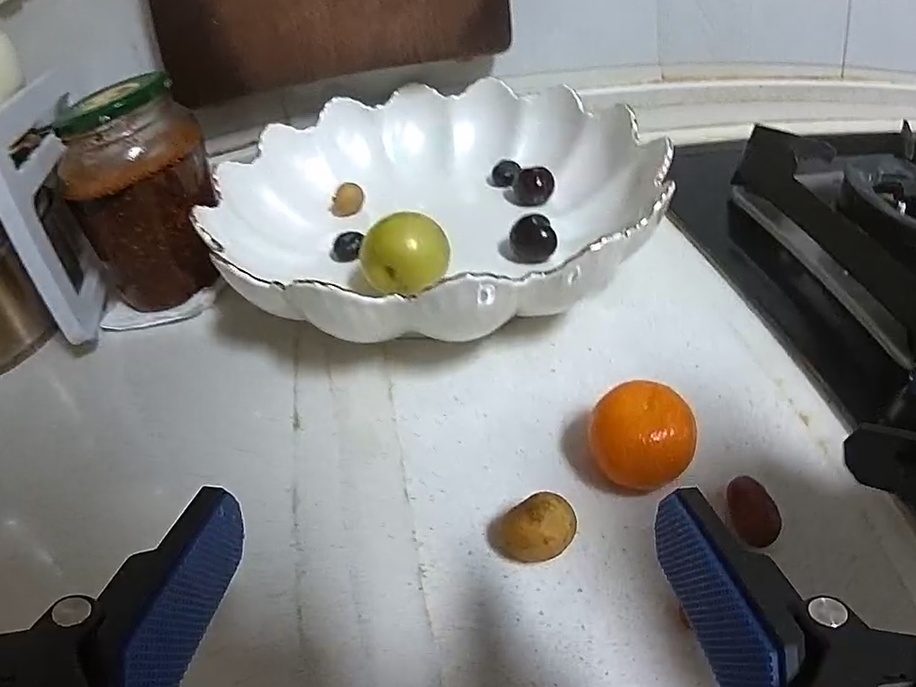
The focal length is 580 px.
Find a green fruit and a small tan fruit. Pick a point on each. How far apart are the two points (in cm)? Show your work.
Green fruit: pixel (405, 254), depth ~ 29.8 cm
Small tan fruit: pixel (536, 530), depth ~ 19.7 cm
Gap in the image plane ~ 12.4 cm
Depth gap = 29.8 - 19.7 = 10.1 cm
Straight-line distance = sqrt(gap in the image plane**2 + depth gap**2) = sqrt(12.4**2 + 10.1**2) = 16.0 cm
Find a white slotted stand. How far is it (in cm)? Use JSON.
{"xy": [12, 186], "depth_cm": 25.5}
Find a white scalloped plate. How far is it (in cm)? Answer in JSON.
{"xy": [425, 152], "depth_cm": 44.5}
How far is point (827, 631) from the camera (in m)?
0.063
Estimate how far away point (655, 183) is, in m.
0.303
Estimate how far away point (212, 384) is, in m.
0.306
